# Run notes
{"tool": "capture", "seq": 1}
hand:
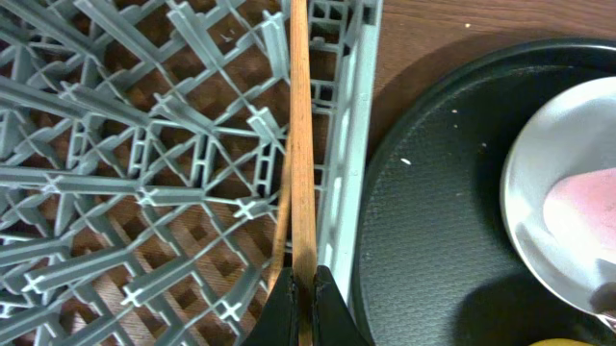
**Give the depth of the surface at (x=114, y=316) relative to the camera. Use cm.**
~24.2 centimeters

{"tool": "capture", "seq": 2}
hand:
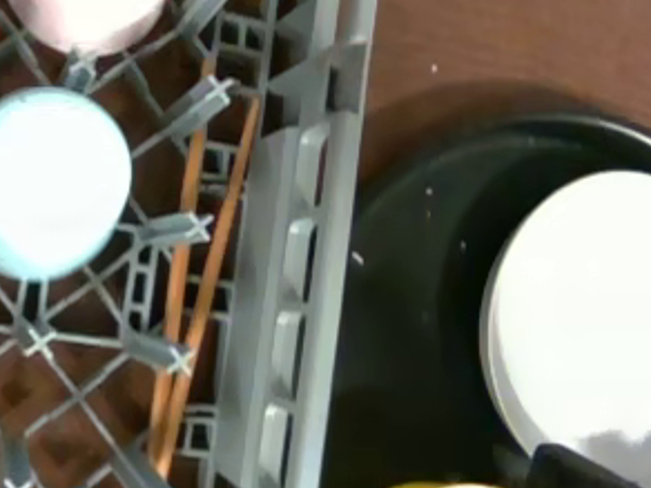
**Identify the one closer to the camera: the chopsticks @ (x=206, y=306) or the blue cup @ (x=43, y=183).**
The blue cup

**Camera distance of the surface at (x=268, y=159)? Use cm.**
~34.8 centimeters

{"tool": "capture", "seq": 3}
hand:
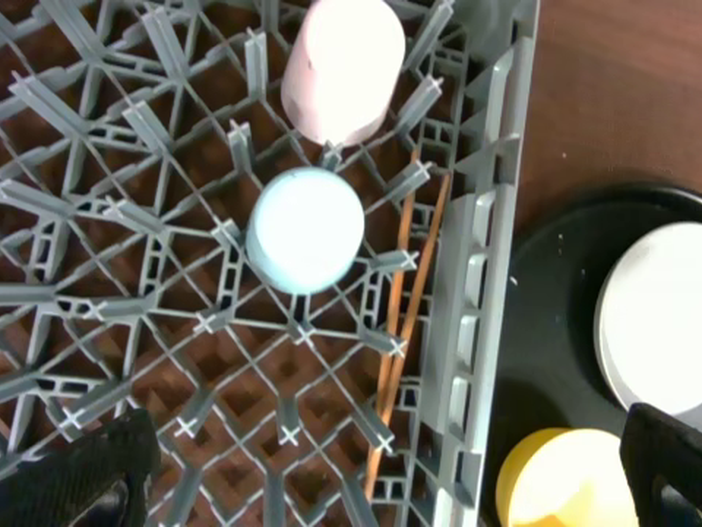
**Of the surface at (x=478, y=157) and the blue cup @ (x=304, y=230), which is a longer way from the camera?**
The surface at (x=478, y=157)

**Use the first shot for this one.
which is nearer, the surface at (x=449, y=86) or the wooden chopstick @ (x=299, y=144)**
The wooden chopstick @ (x=299, y=144)

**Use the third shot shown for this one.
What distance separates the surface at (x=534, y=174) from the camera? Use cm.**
~39.5 centimeters

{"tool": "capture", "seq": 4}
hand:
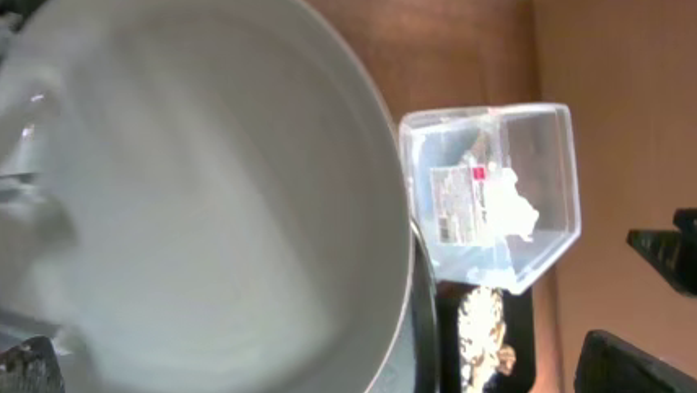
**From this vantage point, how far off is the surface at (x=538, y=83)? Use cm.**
~100.5 centimeters

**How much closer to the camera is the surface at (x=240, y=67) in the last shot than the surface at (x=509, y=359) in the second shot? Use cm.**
27.9 centimeters

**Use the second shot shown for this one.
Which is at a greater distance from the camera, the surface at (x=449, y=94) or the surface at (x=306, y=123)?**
The surface at (x=449, y=94)

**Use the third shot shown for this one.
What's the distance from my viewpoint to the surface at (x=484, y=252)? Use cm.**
~29.0 centimeters

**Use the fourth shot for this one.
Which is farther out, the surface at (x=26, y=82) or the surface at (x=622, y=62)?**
The surface at (x=622, y=62)

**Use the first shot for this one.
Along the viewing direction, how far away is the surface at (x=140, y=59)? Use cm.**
~26.3 centimeters

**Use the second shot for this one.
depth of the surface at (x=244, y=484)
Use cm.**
~31.9 centimeters

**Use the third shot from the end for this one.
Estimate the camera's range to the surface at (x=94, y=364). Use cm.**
~33.4 centimeters

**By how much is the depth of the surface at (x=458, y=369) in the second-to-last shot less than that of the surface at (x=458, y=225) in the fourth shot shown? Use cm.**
25.1 centimeters

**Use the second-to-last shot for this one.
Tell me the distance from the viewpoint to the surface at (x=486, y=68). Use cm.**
~34.7 centimeters

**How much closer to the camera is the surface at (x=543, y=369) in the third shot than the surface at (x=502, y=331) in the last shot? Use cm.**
38.0 centimeters

